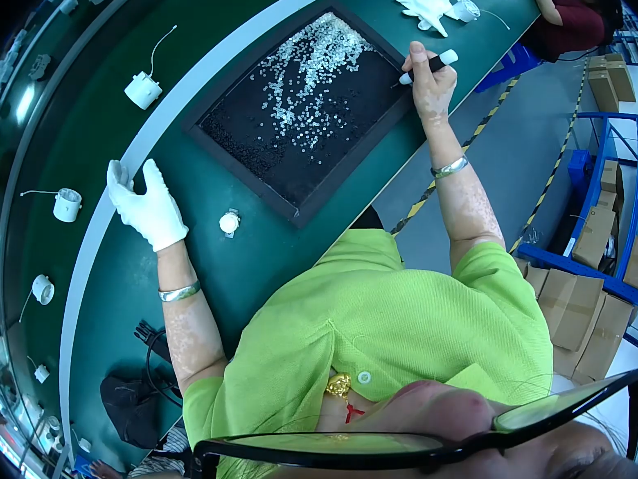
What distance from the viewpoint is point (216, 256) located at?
13.28 inches

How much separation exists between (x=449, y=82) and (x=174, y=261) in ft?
1.367

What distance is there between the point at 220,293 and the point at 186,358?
0.111 metres

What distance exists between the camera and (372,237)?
18.82 inches

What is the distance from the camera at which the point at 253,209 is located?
330 mm

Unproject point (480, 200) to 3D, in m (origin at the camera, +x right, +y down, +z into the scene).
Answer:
(0.231, -0.059, 0.304)

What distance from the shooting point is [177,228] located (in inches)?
10.80

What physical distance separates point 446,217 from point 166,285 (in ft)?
1.335

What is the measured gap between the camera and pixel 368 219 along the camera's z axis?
0.523 m

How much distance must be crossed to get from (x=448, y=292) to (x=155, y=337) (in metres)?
0.434

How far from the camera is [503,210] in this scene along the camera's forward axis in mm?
1303

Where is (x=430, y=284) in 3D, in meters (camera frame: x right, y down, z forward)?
(0.110, 0.044, 0.229)

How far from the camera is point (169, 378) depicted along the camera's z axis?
0.355 m

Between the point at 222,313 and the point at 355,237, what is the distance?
27.0 centimetres

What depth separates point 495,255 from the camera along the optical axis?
258 mm

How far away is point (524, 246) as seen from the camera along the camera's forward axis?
1.434 metres

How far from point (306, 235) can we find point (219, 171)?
149 mm

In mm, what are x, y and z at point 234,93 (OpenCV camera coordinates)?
(-114, -196, 282)
